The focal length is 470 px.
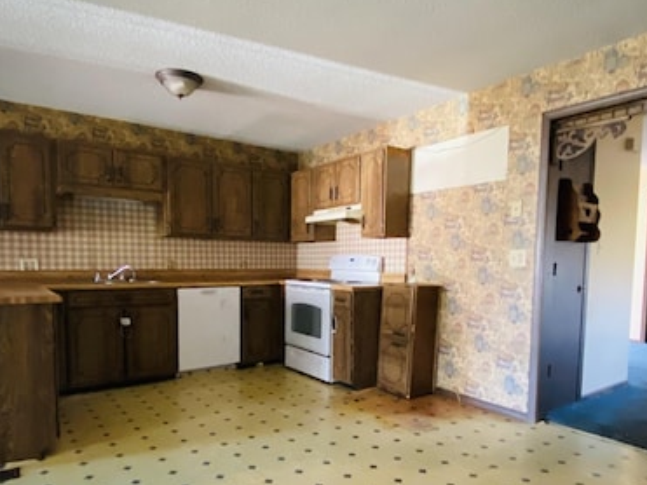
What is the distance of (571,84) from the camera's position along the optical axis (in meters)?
3.31

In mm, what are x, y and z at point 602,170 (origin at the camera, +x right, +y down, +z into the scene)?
(2363, -583, 4123)

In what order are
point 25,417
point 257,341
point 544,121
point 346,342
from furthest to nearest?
point 257,341
point 346,342
point 544,121
point 25,417

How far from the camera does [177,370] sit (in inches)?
178

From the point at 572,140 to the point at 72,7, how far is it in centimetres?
323

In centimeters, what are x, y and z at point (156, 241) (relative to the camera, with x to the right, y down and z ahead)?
(-181, 2, 517)

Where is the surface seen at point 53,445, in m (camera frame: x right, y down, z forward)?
(-1.64, 1.24, 2.74)

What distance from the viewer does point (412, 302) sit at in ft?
13.0

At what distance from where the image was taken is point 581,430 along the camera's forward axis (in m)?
3.27

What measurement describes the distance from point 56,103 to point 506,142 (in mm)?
3872

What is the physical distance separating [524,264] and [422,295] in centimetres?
85

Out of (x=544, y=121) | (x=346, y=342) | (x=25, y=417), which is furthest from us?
(x=346, y=342)

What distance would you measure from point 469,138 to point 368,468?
270 centimetres

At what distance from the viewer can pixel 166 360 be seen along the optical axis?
4.46 metres

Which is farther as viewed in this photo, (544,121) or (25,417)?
(544,121)

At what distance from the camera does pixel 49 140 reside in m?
4.37

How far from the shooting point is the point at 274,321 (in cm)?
516

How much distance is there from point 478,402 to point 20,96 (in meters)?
4.64

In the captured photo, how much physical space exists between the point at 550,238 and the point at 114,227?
13.3ft

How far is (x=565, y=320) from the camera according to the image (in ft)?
12.2

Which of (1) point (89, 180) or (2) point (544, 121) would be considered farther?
(1) point (89, 180)

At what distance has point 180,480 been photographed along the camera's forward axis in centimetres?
241

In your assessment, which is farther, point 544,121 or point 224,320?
point 224,320
